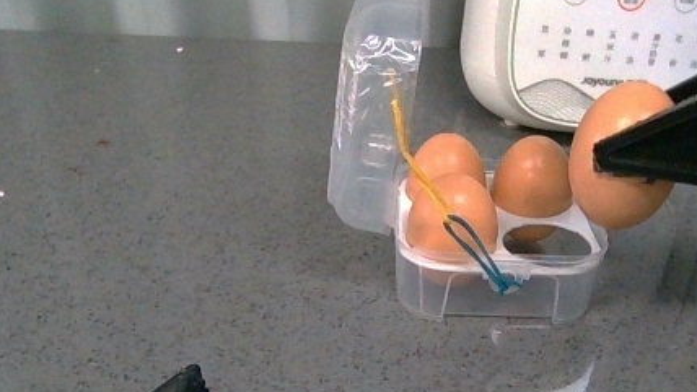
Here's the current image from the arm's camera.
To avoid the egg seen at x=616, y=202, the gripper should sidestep left.
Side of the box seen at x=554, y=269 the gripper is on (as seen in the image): left
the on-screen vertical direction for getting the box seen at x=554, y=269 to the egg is up
